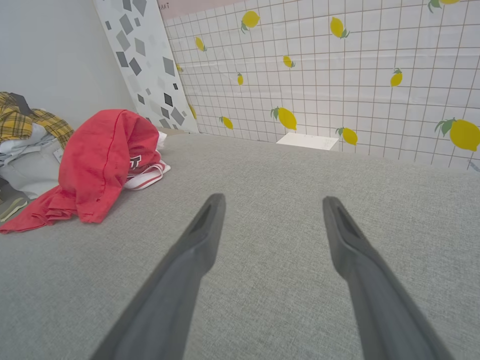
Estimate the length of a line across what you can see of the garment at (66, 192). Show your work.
True size ≈ 25.7 cm
Edge pixels: (17, 231), (153, 125)
Size in pixels = sqrt((153 - 17)^2 + (231 - 125)^2) = 172 px
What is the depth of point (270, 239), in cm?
25.0
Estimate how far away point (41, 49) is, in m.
1.386
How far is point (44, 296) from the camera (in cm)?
24.6
